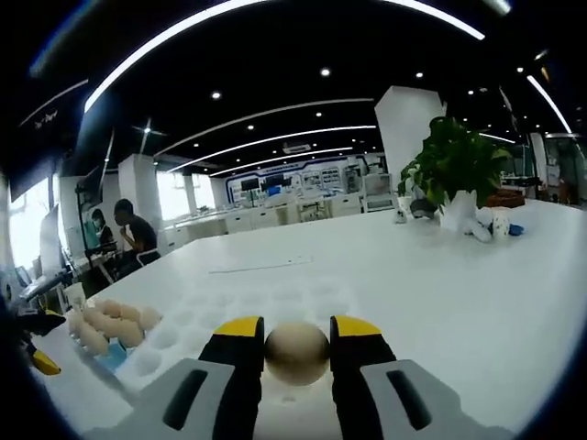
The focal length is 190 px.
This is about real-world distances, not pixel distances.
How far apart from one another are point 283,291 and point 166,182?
6.025m

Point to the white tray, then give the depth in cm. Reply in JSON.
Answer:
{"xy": [275, 302], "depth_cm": 26.2}

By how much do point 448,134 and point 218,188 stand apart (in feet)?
19.659

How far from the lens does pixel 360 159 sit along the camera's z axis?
531.5 centimetres

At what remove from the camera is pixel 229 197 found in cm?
569.8

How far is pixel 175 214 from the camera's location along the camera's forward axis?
4956 millimetres

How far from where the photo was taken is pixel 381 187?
2.770 metres

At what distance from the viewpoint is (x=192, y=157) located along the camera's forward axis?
493.7 cm

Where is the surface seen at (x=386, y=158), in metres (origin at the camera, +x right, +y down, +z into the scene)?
(1.849, -1.426, 3.503)

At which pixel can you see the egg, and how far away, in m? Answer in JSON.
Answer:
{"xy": [296, 352], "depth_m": 0.084}

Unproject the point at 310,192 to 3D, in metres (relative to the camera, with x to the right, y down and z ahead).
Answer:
(0.242, -0.604, 3.366)

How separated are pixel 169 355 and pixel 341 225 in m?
0.763

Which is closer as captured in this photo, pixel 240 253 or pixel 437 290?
pixel 437 290

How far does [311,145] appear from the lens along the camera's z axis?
206.74 inches

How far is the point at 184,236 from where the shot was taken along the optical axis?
9.432 feet

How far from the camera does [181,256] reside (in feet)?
2.441

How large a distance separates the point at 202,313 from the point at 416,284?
34.1cm

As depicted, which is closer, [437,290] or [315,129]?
[437,290]

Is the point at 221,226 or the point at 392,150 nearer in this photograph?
the point at 392,150
